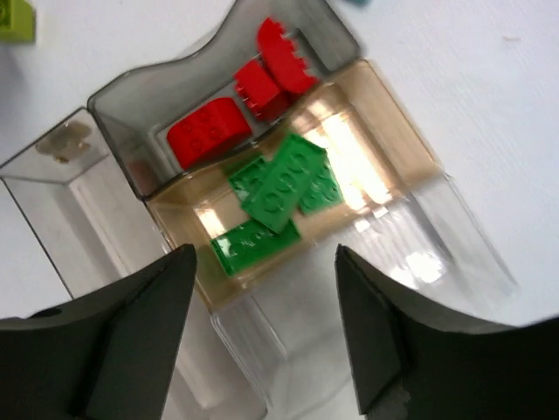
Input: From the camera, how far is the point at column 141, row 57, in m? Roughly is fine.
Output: Around 0.28 m.
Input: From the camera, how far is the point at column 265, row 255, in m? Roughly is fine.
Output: Around 0.25 m.
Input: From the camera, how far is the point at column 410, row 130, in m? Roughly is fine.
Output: Around 0.20 m.
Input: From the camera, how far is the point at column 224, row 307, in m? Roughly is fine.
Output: Around 0.20 m.
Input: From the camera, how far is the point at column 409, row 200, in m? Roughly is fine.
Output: Around 0.25 m.
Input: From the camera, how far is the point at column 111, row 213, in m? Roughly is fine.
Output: Around 0.28 m.
